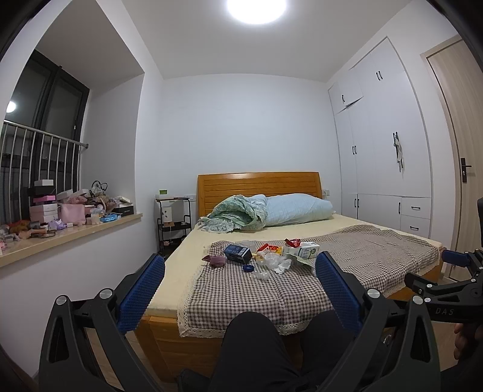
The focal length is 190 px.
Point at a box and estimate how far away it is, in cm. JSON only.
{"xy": [238, 253], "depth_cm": 86.5}
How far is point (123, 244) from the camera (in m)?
1.395
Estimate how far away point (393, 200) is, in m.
1.542
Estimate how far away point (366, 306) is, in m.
0.070
